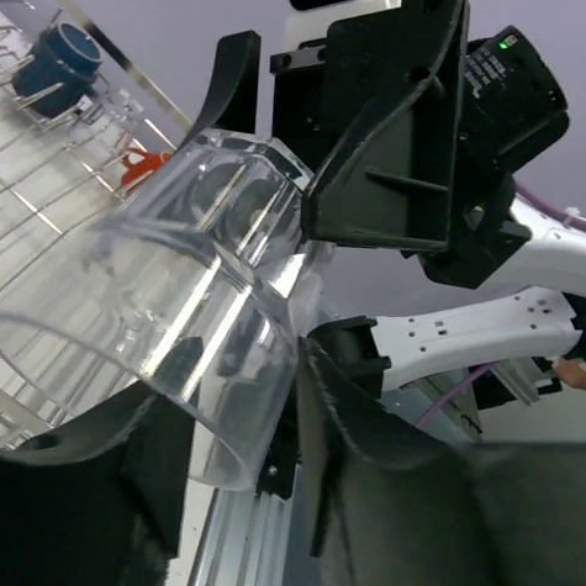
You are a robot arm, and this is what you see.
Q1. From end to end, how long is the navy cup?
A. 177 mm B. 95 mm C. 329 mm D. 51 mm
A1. B.

